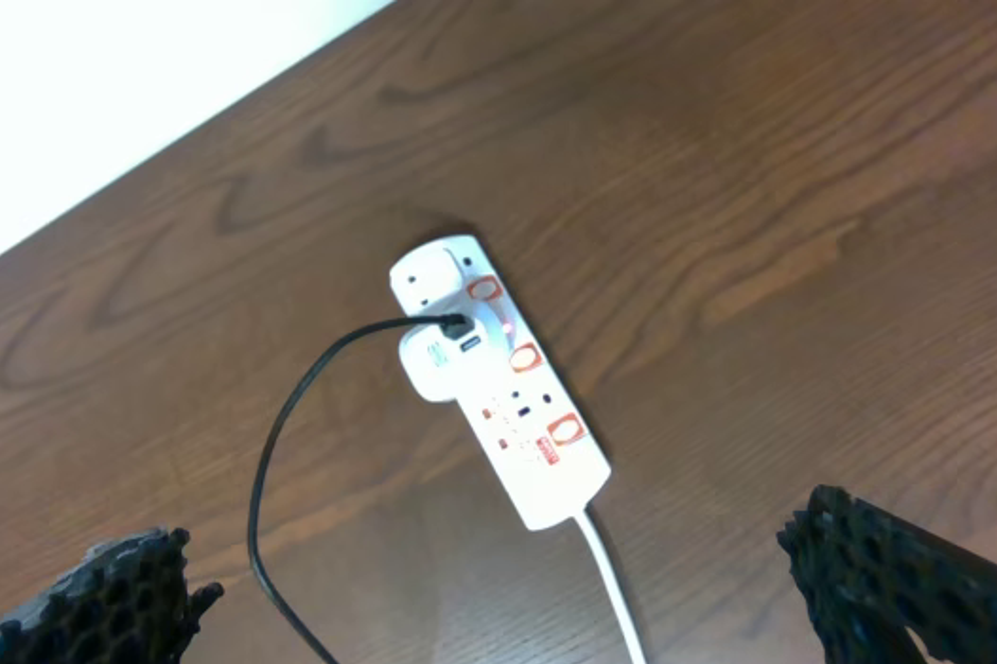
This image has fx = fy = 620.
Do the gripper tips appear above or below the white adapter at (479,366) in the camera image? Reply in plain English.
In the camera image, the gripper tips are below the white adapter at (479,366).
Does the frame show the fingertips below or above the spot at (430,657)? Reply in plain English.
In the frame, the fingertips are above the spot at (430,657).
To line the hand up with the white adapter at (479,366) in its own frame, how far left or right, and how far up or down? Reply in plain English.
Move 6 millimetres to the right and 104 millimetres down.
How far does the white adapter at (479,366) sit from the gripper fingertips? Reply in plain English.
290 millimetres from the fingertips.
